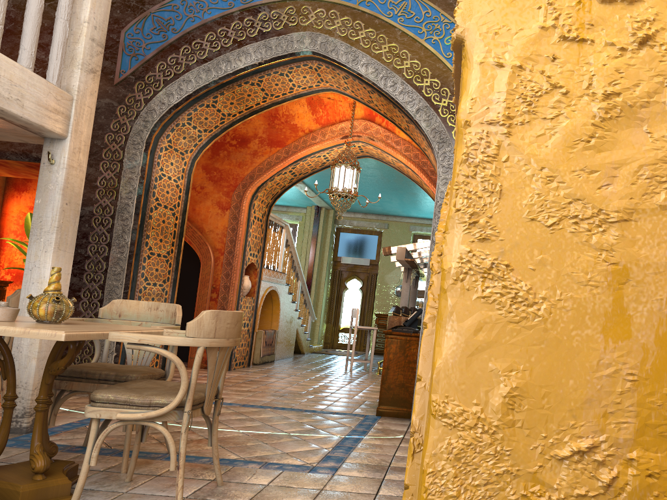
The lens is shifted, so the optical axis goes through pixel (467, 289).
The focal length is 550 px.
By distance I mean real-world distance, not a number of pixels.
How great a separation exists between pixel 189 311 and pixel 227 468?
298 inches

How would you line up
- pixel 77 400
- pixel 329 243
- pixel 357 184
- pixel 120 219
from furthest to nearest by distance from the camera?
pixel 329 243
pixel 357 184
pixel 120 219
pixel 77 400

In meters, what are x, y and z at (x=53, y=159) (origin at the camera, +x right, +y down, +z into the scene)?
(-3.49, -1.09, 4.66)

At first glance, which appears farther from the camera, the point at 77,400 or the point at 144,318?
the point at 77,400

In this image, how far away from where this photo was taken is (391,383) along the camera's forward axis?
6.78 meters

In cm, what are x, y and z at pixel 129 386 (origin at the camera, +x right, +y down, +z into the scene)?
(-202, 58, 333)

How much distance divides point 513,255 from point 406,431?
537 cm

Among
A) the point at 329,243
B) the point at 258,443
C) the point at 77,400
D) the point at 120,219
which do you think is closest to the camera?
the point at 258,443

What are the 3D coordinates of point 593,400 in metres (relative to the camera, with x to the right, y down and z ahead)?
(0.22, 0.19, 0.96)

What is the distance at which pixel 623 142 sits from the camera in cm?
99

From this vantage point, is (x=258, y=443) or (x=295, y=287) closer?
(x=258, y=443)

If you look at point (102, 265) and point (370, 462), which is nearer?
point (370, 462)

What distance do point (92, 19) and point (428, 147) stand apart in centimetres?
368

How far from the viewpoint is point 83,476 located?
3.03m

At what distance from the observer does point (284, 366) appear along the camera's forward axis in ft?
37.7

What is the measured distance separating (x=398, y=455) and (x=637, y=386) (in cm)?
428

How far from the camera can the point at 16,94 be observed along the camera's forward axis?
13.5 ft

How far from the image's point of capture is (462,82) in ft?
3.31

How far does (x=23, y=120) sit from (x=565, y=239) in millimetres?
5003

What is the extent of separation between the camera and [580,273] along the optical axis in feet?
3.19

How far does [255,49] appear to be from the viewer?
6807 millimetres

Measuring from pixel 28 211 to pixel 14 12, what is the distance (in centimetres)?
429

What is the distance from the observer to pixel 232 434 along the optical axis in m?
5.16
